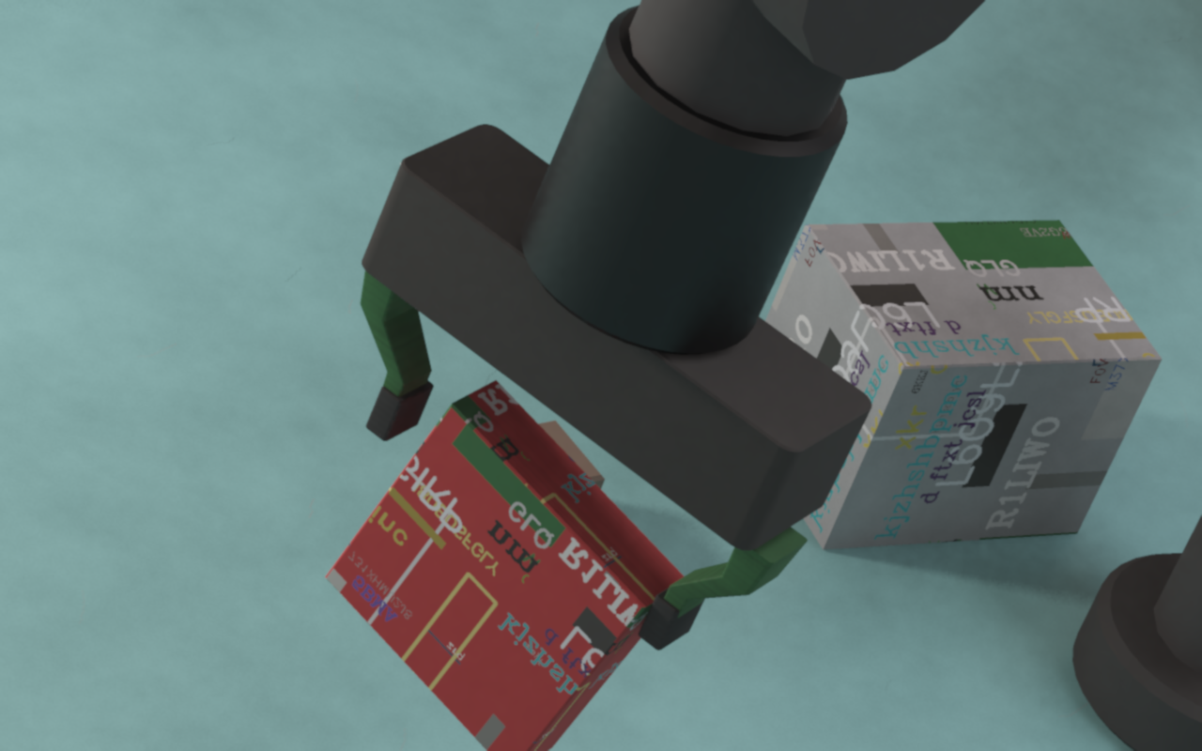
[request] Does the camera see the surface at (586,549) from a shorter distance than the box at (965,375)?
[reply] Yes.
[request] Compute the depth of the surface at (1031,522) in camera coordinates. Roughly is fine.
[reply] Estimated at 1.8 m.
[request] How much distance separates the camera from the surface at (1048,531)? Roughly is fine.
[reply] Estimated at 1.8 m.
